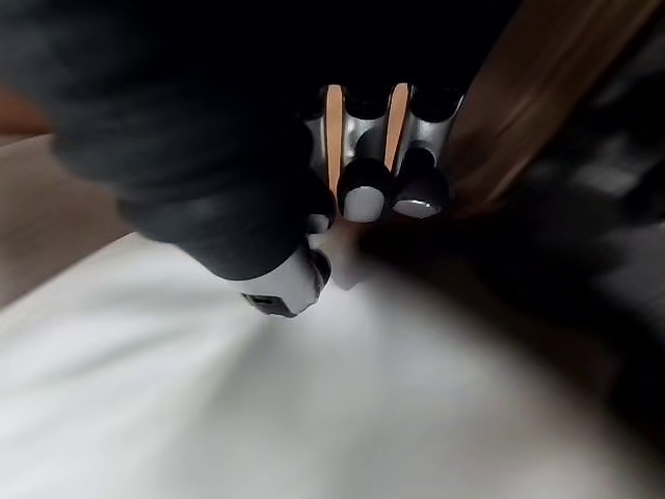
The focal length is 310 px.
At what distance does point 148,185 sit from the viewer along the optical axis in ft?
0.185

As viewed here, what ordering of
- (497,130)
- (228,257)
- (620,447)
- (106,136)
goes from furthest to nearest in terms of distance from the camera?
1. (497,130)
2. (620,447)
3. (228,257)
4. (106,136)

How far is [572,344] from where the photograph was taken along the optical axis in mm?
122

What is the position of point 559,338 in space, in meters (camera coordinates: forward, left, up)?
(0.123, -0.093, -0.031)

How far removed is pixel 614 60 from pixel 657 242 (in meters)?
0.095

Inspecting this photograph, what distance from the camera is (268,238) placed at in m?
0.071

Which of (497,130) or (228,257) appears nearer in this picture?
(228,257)

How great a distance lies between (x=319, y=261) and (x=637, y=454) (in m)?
0.135

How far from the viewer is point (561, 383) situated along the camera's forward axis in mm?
128

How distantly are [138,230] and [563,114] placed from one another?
196mm

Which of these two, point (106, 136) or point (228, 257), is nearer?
point (106, 136)

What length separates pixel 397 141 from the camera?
0.131 meters

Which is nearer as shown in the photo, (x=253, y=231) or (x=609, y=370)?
(x=253, y=231)

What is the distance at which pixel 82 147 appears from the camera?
5.2 centimetres

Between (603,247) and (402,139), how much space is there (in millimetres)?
104

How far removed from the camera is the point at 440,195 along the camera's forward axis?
11.4 centimetres

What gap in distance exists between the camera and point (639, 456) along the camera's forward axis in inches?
4.28

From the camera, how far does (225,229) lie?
65mm

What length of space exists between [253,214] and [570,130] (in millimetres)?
188

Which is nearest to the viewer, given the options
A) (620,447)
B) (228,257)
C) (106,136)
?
(106,136)

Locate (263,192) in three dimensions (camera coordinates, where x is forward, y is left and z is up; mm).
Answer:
(62, 12, 13)

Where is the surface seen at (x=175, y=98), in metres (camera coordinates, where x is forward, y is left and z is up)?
(0.046, 0.022, 0.024)
